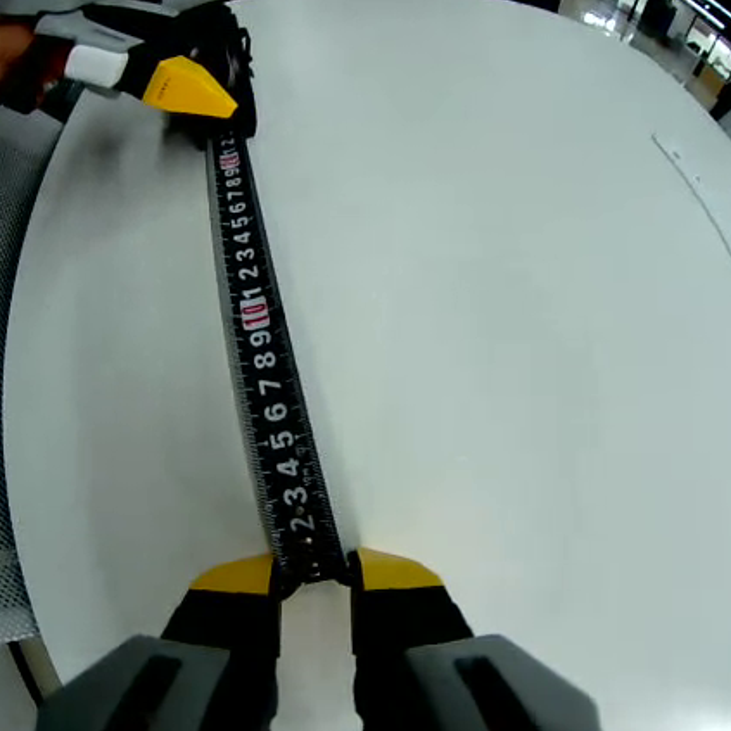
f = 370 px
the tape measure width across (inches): 1
